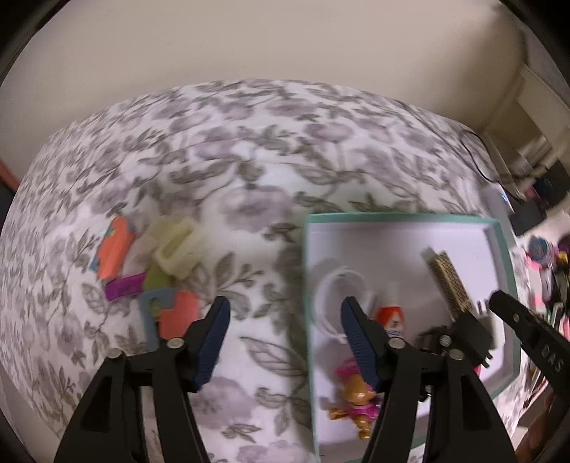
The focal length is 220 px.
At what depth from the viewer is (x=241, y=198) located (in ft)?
0.741

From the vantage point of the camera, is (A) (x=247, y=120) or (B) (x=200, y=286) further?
(A) (x=247, y=120)

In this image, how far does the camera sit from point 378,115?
0.298m

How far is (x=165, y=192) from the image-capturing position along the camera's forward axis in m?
0.227

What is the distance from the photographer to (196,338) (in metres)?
0.077

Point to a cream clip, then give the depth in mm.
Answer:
(175, 248), 176 mm

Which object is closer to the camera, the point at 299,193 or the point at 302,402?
the point at 302,402

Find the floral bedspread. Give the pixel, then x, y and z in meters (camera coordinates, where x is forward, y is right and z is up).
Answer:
(249, 150), at (0.250, -0.042, 0.117)

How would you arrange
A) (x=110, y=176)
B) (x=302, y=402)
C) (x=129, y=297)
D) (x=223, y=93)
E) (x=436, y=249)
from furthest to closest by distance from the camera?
1. (x=223, y=93)
2. (x=110, y=176)
3. (x=436, y=249)
4. (x=129, y=297)
5. (x=302, y=402)

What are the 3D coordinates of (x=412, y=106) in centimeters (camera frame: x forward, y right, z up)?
(32.7, 26.3, 28.4)

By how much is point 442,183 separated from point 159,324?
15.06 inches

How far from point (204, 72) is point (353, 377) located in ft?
1.715

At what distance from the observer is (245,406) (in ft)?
0.498

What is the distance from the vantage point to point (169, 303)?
0.524 feet

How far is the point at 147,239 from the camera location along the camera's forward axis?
20.6 cm

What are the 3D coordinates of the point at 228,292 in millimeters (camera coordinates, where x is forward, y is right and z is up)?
(190, -50, -43)

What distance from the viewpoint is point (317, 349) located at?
17.1 centimetres

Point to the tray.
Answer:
(496, 229)

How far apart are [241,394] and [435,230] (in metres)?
0.271

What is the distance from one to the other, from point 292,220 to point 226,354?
5.63 inches
